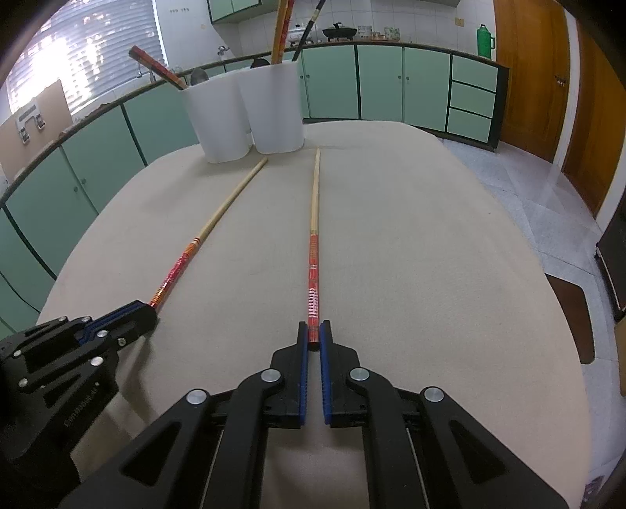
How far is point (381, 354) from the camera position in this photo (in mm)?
113

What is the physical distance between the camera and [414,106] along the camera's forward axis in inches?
56.96

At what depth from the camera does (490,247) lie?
0.148m

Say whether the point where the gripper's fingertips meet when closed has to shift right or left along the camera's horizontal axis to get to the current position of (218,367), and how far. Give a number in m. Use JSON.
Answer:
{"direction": "left", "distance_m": 0.053}

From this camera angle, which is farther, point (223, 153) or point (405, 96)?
point (405, 96)

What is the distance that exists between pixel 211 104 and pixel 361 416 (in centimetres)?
31.7

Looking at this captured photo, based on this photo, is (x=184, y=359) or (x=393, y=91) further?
(x=393, y=91)

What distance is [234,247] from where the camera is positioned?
17.8 centimetres

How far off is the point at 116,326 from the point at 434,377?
7.10 inches

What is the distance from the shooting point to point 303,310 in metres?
0.136

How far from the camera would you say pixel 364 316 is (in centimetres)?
12.9

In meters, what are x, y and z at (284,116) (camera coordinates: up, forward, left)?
(0.178, 0.245, 0.034)

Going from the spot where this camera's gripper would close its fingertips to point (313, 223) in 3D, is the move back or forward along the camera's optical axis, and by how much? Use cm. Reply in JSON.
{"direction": "forward", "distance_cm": 5.1}

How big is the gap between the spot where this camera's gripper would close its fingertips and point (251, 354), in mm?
37

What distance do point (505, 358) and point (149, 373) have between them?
214 mm

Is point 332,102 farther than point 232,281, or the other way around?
point 332,102

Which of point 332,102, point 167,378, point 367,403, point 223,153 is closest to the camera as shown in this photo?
point 367,403

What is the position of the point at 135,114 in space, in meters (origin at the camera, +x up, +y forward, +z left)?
(0.880, 0.885, 1.025)

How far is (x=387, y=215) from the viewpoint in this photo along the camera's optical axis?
18.1cm

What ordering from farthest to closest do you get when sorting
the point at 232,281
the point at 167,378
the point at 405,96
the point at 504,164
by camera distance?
the point at 405,96 → the point at 504,164 → the point at 232,281 → the point at 167,378

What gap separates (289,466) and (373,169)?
0.837 feet

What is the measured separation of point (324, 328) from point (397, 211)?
0.395ft

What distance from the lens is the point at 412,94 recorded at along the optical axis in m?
1.382

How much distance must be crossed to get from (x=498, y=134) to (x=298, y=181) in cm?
201.8

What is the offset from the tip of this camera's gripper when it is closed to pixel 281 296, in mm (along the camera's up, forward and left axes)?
(18, 15, 20)

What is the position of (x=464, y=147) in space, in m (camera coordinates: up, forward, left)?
(0.919, 1.417, -1.172)

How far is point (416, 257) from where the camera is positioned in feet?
0.493
